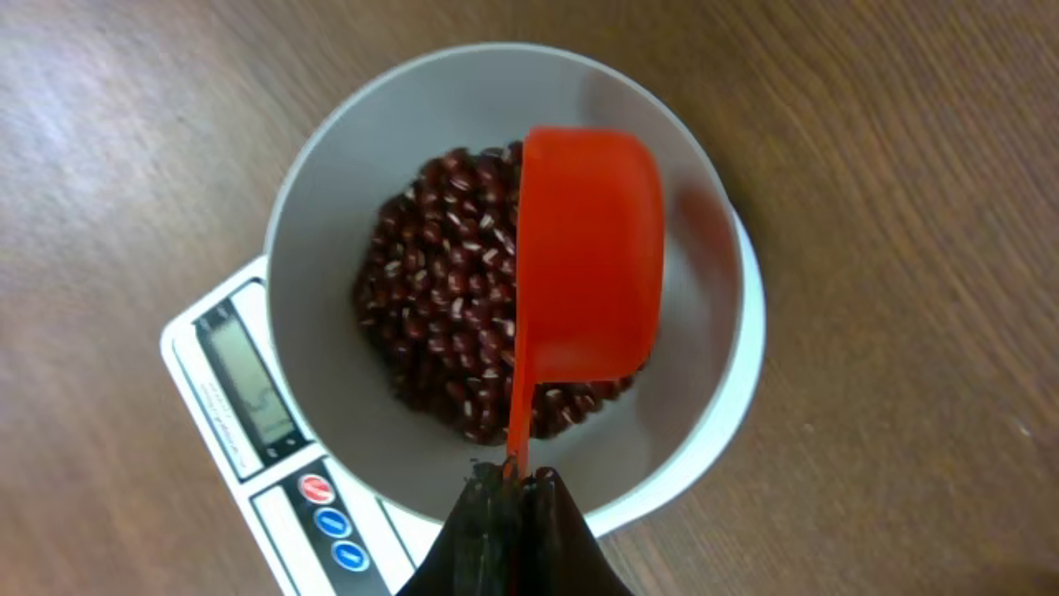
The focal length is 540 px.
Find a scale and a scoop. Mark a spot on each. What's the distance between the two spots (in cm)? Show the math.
Scale: at (343, 545), depth ≈ 20.8 cm
Scoop: at (589, 204), depth ≈ 11.2 cm
Difference across the image ≈ 14.3 cm
Depth difference = 20.8 − 11.2 = 9.6 cm
Distance = √(difference across the image² + depth difference²) = √(14.3² + 9.6²) = 17.2 cm
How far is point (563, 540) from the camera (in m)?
0.07
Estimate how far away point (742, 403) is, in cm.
17.0
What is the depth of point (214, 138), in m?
0.24
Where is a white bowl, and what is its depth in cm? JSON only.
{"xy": [465, 96], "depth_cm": 14.6}
